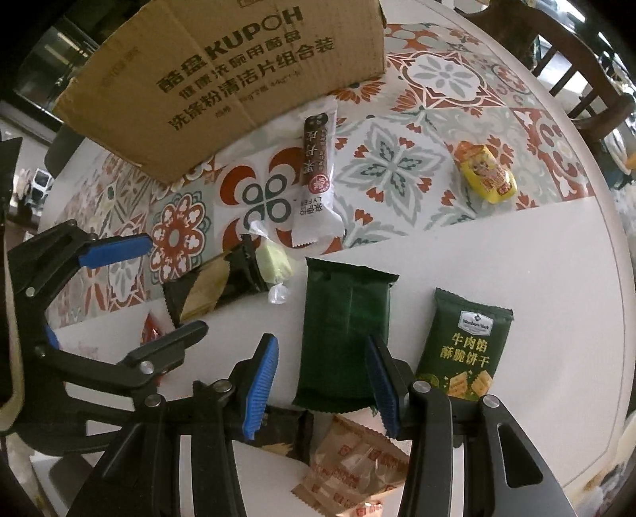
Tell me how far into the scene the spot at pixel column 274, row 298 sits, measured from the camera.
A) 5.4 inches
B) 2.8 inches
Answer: A)
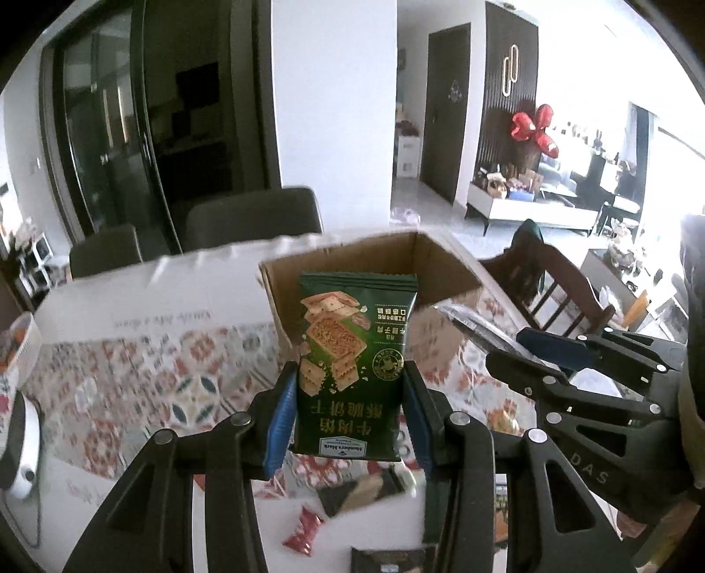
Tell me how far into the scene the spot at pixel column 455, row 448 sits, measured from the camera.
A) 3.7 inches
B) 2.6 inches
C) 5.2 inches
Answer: B)
